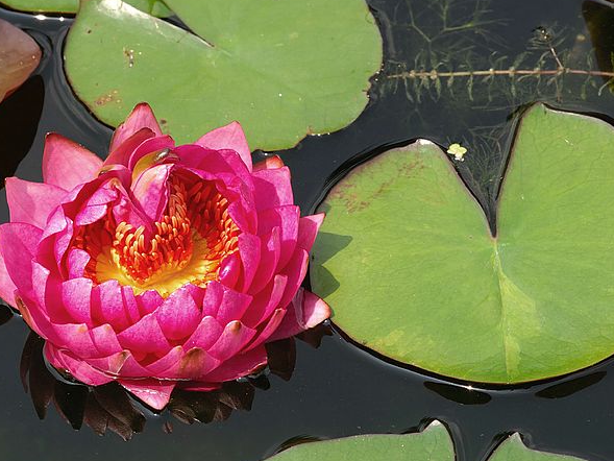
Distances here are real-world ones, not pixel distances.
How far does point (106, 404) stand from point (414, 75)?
5.40 feet

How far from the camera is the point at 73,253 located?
8.71 feet

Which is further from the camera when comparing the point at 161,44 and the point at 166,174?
the point at 161,44

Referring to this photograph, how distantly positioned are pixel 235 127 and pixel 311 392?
87 cm

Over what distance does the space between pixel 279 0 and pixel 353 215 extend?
0.94m

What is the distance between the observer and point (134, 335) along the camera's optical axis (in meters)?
2.58

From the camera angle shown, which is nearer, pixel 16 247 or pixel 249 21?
pixel 16 247

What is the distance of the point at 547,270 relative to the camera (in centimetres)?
291

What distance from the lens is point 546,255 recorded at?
2942 mm

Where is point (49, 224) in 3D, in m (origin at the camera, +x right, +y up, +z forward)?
(-0.74, 0.02, 2.65)

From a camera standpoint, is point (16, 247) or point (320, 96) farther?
point (320, 96)

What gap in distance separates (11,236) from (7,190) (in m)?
0.20

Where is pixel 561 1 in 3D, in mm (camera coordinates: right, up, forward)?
(1010, 908, 3689)

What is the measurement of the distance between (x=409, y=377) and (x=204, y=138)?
1.00 metres

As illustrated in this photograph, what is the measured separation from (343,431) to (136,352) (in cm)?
69

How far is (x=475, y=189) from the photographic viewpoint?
3.18 meters

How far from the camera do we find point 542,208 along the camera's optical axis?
9.94ft

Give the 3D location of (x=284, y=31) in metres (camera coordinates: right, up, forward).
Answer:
(-0.08, 0.73, 3.44)

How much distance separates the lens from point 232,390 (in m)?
2.94

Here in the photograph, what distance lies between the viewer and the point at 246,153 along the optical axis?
2.93 metres

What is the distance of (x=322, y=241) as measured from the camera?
3059 millimetres
